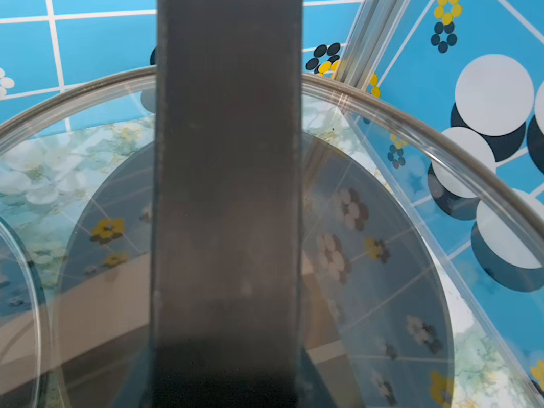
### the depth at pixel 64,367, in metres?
0.161

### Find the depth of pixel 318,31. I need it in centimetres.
47.6

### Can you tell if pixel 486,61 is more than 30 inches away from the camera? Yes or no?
No

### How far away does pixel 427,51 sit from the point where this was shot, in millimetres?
447

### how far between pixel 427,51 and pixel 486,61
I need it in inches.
2.9

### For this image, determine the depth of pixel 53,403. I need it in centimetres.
17.5

